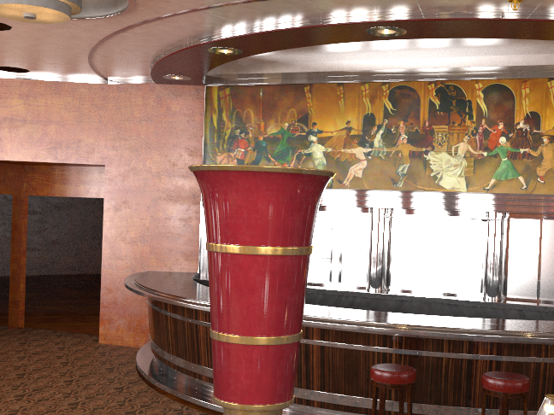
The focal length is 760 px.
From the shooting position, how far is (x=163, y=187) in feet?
33.5

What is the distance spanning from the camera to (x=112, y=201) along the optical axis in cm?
1044

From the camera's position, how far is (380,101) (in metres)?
9.30

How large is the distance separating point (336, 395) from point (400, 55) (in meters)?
4.36

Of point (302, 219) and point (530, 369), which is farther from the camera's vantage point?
point (530, 369)

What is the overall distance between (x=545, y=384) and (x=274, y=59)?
5.30m

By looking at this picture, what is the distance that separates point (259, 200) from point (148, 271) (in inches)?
334

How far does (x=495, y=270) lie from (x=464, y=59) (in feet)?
8.19

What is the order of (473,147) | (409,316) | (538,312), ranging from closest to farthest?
1. (409,316)
2. (538,312)
3. (473,147)

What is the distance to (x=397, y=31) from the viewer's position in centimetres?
667

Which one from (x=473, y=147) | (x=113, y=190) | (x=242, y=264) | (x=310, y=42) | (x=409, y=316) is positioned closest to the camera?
(x=242, y=264)

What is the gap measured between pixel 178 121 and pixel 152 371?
347cm

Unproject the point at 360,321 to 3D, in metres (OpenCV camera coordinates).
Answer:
(0.68, 0.93, 6.14)

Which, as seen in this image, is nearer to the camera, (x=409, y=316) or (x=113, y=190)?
(x=409, y=316)

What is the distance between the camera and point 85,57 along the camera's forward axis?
8935 mm

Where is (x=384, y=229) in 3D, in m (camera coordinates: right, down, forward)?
(1.32, 0.27, 9.29)

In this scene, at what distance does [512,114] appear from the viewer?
868cm

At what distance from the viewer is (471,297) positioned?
8.88 m

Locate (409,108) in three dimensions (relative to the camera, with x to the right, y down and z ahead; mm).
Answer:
(1611, -1205, 9148)

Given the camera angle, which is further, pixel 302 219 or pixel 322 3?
pixel 322 3

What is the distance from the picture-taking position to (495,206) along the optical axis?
8.71 metres

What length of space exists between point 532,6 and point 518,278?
3.86 m

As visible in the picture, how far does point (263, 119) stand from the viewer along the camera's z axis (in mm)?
9902
